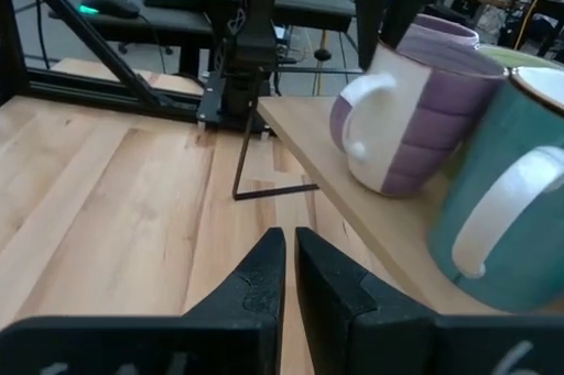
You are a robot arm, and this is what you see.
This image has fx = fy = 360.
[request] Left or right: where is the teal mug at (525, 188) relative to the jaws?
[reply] Easy: right.
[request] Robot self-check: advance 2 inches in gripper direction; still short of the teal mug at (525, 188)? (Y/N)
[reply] N
